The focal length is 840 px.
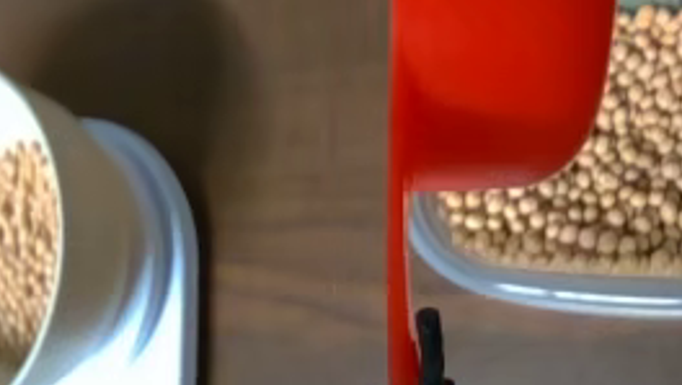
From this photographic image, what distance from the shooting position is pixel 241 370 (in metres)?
0.415

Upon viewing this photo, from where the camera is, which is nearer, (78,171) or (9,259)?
(78,171)

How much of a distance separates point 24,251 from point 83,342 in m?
0.081

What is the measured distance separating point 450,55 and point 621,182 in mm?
215

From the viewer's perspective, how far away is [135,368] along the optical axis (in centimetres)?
41.7

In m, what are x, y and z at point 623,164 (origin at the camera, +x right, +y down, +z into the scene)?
(0.101, -0.010, 0.292)

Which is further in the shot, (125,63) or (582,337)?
(125,63)

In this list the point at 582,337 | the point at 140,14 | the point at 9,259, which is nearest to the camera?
the point at 582,337

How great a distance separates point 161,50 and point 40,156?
84 millimetres

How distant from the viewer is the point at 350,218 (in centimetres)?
39.5

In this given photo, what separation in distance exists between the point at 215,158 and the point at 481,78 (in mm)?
346

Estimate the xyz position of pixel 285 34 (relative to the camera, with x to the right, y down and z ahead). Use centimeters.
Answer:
(-2.7, -7.9, 42.1)

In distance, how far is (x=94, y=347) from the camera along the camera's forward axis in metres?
0.387

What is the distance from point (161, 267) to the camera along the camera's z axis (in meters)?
0.408

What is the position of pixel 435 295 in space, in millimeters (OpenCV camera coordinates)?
(42, 46, 372)

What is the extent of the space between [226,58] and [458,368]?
0.197 metres

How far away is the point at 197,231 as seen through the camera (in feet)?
1.425

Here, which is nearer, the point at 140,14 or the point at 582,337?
the point at 582,337

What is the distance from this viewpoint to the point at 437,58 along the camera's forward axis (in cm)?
9.6

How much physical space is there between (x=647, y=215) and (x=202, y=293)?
23.1 centimetres

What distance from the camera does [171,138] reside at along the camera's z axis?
0.448 meters

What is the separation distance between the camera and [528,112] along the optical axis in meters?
0.099

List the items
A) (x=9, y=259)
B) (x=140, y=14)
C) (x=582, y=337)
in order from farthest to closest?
(x=140, y=14) > (x=9, y=259) > (x=582, y=337)
